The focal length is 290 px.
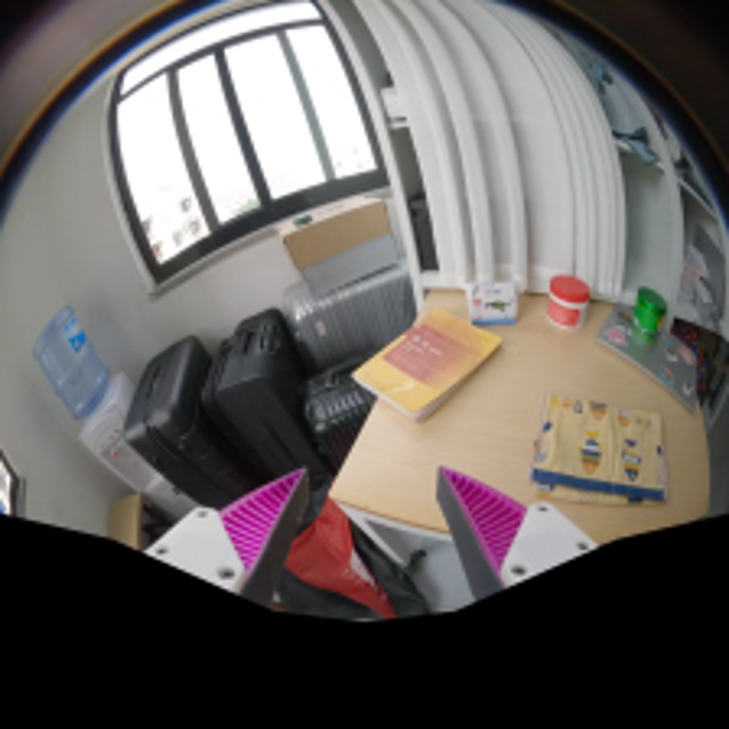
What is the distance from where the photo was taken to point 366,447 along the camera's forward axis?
16.41 inches

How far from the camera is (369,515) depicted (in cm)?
34.3

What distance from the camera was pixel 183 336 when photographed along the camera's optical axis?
3.230 feet

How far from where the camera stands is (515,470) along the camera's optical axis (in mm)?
320

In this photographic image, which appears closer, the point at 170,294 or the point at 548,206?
the point at 548,206

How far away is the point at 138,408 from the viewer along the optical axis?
2.220 ft

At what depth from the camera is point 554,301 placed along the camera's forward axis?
0.47 meters

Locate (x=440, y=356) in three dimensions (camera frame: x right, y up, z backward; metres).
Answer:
(0.134, 0.013, -0.491)

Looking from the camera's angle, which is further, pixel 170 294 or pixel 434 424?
pixel 170 294

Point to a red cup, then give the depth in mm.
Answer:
(571, 301), 441 mm

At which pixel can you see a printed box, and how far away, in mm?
(496,304), 523 mm

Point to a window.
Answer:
[245,131]

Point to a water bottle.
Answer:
[73, 359]

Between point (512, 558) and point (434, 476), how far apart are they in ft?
0.99

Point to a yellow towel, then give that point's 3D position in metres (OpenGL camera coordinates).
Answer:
(600, 447), at (0.332, -0.118, -0.280)

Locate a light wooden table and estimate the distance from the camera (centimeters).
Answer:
(489, 418), 39.5 centimeters

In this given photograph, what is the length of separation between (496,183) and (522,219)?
0.300 feet

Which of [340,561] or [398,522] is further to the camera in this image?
[340,561]

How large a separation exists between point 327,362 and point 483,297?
59.8cm

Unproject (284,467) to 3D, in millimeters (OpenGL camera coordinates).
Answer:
(-286, -368, -943)

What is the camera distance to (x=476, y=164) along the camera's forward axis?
42.0 centimetres

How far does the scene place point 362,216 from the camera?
777 mm

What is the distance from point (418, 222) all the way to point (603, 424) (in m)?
0.58
